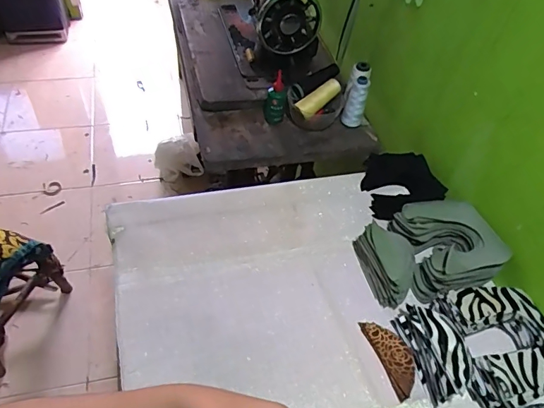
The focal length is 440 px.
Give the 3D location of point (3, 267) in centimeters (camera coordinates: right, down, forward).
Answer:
(-70.5, 16.6, 111.4)

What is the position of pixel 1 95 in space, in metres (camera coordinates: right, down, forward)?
(-1.503, -0.601, 2.357)

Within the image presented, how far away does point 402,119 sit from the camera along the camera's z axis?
969 mm

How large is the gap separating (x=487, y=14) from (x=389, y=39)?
0.309m

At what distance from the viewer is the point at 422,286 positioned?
2.306ft

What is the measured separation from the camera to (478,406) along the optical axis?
605 millimetres

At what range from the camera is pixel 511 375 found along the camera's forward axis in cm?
58.9

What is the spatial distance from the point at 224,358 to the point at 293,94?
0.596 meters

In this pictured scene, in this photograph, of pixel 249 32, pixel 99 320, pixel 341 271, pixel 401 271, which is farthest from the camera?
pixel 99 320

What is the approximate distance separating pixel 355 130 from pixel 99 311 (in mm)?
1005

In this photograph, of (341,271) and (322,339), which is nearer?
(322,339)

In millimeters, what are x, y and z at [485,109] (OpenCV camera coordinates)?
(351, -155, 740)

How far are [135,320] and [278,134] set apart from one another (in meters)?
0.530

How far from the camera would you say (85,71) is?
8.184 feet

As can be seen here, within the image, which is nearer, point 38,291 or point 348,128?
point 348,128

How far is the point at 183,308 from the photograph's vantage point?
2.183ft

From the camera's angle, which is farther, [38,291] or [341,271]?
[38,291]

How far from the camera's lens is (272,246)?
2.502 feet

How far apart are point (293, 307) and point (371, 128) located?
504mm

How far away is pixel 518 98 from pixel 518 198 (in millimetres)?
149

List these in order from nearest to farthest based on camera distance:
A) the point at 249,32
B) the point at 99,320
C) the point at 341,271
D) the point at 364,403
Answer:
the point at 364,403, the point at 341,271, the point at 249,32, the point at 99,320

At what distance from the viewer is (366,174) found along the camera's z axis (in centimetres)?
88.7

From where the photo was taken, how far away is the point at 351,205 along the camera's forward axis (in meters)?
0.827
